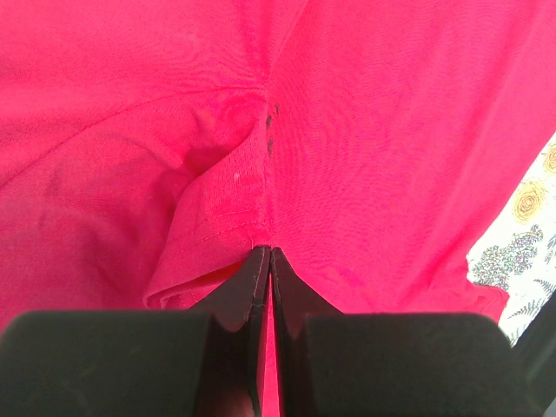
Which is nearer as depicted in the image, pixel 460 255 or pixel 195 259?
pixel 195 259

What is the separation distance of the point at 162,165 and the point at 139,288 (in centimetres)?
7.1

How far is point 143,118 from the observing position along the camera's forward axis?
0.563 ft

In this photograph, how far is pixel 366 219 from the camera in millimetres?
232

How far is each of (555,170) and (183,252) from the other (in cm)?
31.6

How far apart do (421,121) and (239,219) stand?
0.501 ft

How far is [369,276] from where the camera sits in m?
0.246

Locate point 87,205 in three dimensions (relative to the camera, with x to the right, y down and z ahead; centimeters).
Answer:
(-9.4, -0.3, 17.3)

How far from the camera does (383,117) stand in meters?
0.217

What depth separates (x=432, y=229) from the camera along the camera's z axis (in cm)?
25.4

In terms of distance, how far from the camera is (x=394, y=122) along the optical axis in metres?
0.221

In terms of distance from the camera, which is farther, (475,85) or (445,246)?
(445,246)

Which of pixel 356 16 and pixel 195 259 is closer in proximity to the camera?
pixel 195 259

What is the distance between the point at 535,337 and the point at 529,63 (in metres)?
0.265

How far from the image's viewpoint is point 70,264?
0.577ft

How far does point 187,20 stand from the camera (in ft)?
0.540

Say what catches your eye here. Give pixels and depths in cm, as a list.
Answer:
- crimson cloth (217, 217): 15.1 cm

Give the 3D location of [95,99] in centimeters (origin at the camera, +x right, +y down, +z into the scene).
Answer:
(-8.5, -5.4, 16.3)
